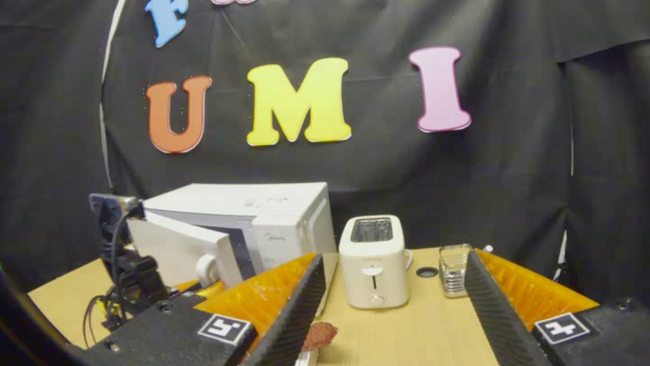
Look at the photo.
- Is point 532,140 farther from the camera than point 590,86, or is it the other way around?
- Point 532,140 is further away.
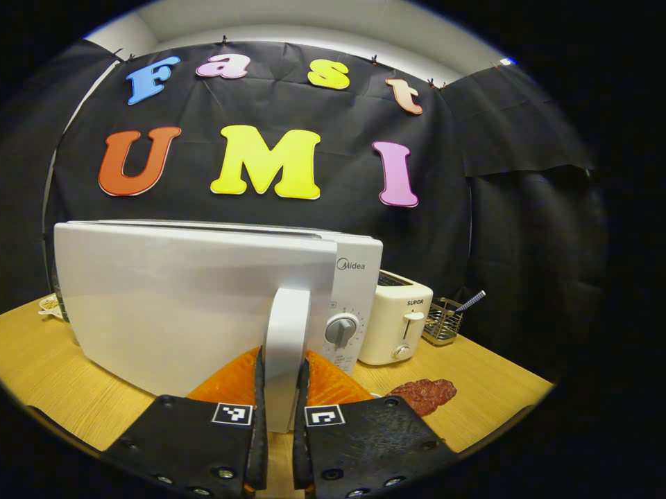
- Is the white microwave at 192,305 farther from the camera than the cream toaster at 400,319, or is it the other way around?
- The cream toaster is further away.
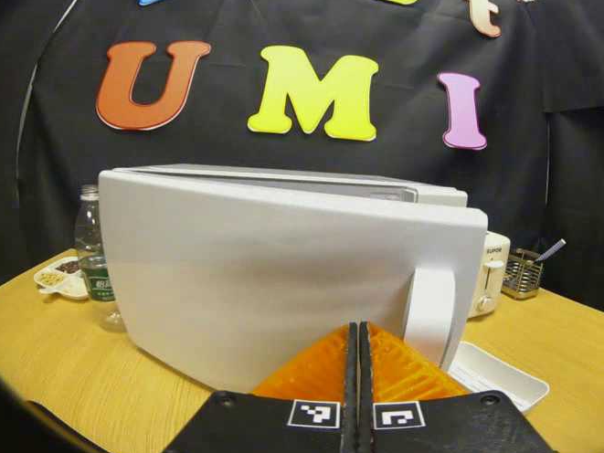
- Is point 342,15 farther from the camera than point 282,386, or is it the other way around?
- Point 342,15 is further away.
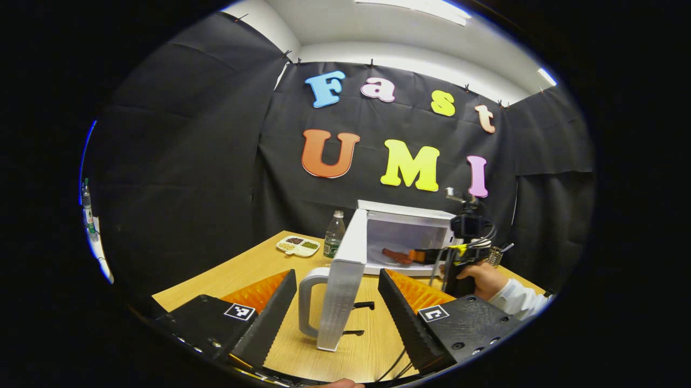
- Is the bottle at 334,233 farther from the camera than point 418,98, or is it the other way around?
- Point 418,98 is further away.
